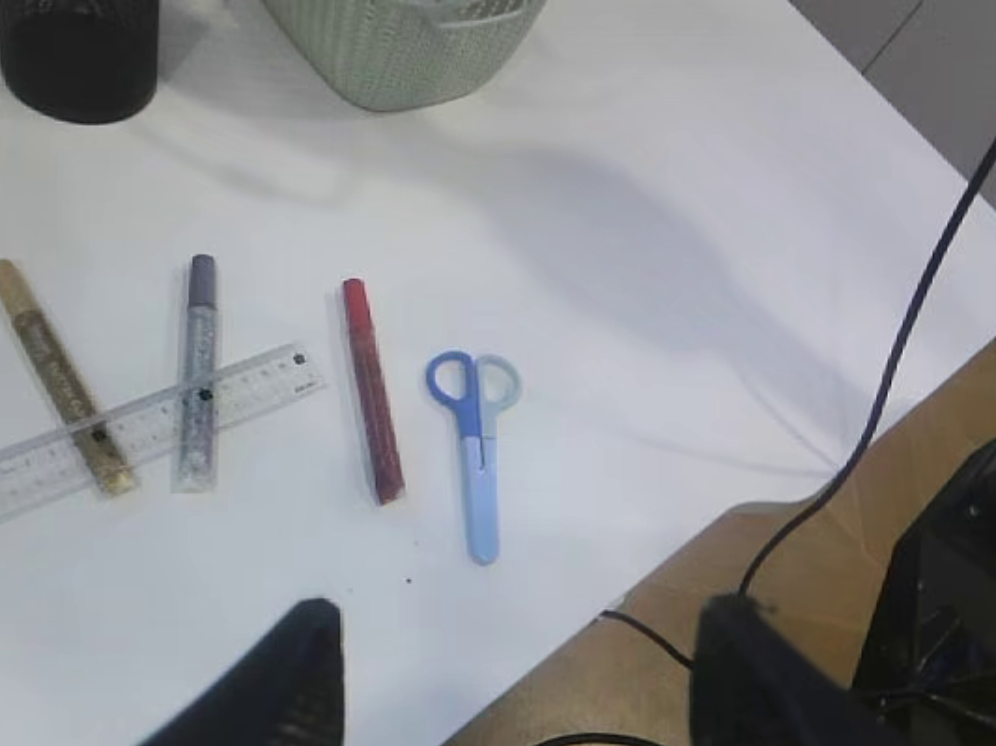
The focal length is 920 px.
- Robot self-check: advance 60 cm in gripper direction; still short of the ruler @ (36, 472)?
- Nope
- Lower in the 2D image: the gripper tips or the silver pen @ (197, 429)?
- The gripper tips are lower in the 2D image.
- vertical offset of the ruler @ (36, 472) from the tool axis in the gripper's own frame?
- Shift 0.092 m down.
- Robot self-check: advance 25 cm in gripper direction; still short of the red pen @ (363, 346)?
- Yep
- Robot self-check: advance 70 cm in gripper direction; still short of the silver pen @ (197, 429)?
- Nope
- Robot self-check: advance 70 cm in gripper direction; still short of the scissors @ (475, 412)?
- Nope
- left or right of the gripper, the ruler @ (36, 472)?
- Hmm, left.
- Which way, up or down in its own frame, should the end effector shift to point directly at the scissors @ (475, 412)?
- You'd move down.
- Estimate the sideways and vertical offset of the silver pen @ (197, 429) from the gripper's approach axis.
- You'd move 0.146 m left and 0.084 m down.
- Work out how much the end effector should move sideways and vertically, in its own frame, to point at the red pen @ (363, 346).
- Move 0.079 m left and 0.064 m down.
